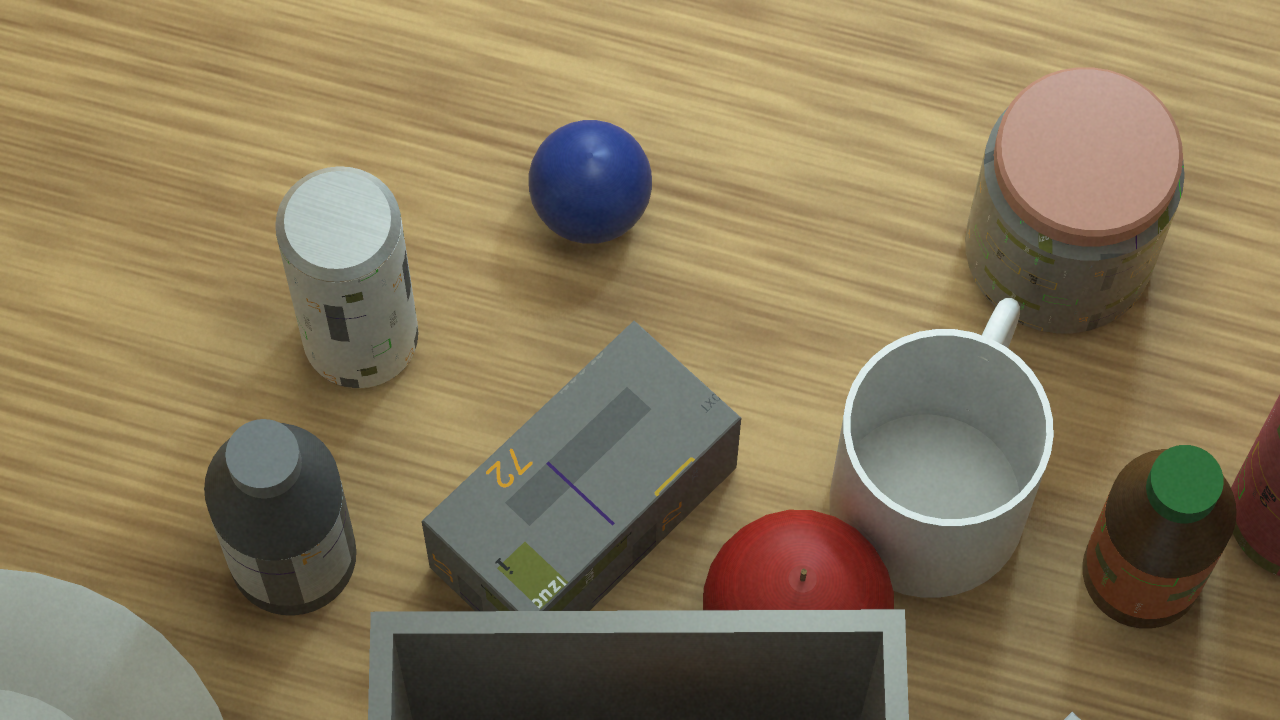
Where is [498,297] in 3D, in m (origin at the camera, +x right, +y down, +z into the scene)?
(-0.065, -0.029, 1.511)

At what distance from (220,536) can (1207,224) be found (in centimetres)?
48.4

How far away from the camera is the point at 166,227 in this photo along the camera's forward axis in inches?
59.96

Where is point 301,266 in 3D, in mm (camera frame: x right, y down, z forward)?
(-142, -39, 1374)

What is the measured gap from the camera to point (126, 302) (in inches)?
59.42

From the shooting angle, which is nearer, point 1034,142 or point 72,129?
point 1034,142

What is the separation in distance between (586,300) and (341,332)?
13.6 centimetres

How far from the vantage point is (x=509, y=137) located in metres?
1.541

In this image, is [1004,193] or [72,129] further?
[72,129]

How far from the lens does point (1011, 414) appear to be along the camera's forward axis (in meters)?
1.438

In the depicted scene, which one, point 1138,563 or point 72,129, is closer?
point 1138,563

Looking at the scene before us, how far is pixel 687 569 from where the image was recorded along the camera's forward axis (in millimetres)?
1464

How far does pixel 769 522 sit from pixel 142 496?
28.8cm

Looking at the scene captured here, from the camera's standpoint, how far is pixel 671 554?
1466 millimetres

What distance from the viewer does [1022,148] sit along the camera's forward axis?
1.418 meters

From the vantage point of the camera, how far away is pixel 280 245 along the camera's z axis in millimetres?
1378

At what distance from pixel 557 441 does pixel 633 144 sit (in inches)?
6.15
